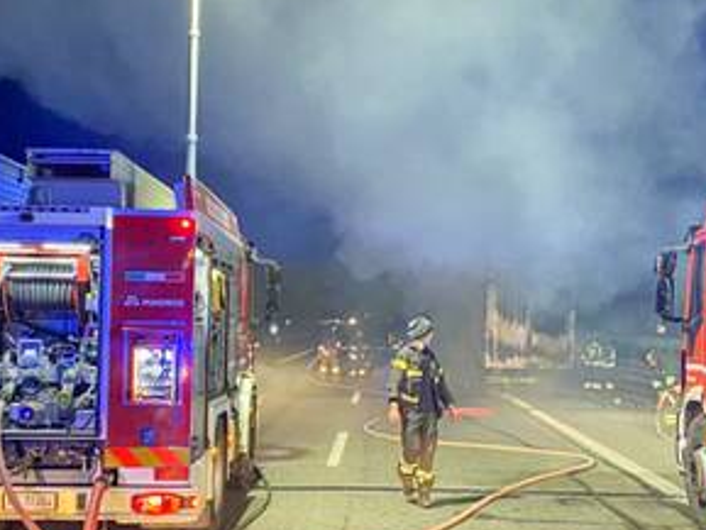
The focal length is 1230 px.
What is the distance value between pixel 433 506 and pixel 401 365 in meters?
1.28

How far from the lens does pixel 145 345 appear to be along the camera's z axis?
25.5ft

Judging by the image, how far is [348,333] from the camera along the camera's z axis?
3866 centimetres

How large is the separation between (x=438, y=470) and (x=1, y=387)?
5.86 meters

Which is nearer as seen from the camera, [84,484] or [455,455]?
[84,484]

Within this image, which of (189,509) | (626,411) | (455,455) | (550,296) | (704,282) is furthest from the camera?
(550,296)

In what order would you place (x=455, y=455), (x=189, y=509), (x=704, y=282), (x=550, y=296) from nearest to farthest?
1. (x=189, y=509)
2. (x=704, y=282)
3. (x=455, y=455)
4. (x=550, y=296)

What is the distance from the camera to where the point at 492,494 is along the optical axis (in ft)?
36.3

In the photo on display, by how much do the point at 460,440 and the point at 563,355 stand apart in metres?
13.7

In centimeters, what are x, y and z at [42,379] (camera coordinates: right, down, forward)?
(-204, 76, 834)

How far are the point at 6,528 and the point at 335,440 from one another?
734cm

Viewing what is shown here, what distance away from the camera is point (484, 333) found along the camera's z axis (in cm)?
2807

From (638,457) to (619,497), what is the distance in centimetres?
335

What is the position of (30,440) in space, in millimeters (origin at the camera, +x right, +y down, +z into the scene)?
(-2012, 1100, 7925)

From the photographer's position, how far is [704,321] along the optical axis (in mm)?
9142

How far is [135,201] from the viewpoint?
9.39 metres

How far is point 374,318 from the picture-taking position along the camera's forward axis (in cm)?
5871

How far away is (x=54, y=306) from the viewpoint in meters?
8.15

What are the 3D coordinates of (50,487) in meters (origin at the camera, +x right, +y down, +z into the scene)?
(-1.83, 1.35, 7.68)

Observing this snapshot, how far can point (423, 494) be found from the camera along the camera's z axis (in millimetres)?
10376

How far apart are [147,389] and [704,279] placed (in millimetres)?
4244

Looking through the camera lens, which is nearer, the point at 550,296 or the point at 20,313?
the point at 20,313

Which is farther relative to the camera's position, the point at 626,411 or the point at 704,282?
the point at 626,411
